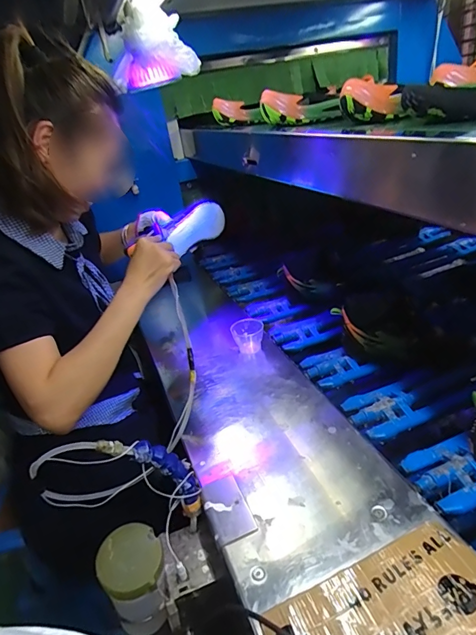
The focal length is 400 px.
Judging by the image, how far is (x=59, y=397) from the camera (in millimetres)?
554

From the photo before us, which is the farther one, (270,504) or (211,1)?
(211,1)

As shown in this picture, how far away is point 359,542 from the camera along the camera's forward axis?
1.428ft

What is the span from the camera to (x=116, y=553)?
0.461m

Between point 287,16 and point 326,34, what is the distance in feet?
0.772

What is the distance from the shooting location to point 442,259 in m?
1.151

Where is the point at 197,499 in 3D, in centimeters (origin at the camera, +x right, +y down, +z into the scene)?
(-5.2, 23.0, 50.6)

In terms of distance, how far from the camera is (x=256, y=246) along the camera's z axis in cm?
137.8

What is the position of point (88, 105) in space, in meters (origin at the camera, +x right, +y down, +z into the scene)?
(-0.234, -0.331, 0.625)

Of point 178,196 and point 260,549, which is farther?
point 178,196

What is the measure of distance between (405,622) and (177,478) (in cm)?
26.9

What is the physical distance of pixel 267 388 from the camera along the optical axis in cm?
68.8

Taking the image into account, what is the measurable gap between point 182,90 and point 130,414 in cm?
88.8

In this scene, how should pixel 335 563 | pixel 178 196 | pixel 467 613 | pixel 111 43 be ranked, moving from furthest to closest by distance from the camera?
pixel 178 196, pixel 111 43, pixel 335 563, pixel 467 613

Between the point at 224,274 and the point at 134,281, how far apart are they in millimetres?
620

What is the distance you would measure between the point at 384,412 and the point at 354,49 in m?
1.258

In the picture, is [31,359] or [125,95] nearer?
[31,359]

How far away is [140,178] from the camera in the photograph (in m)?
1.106

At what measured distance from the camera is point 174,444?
610mm

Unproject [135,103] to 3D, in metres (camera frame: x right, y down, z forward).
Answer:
(-0.186, -0.388, 0.725)

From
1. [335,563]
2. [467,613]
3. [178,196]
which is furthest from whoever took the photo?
[178,196]

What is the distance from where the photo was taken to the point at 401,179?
96.1 cm

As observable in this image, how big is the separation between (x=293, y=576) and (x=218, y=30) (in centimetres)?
115.9
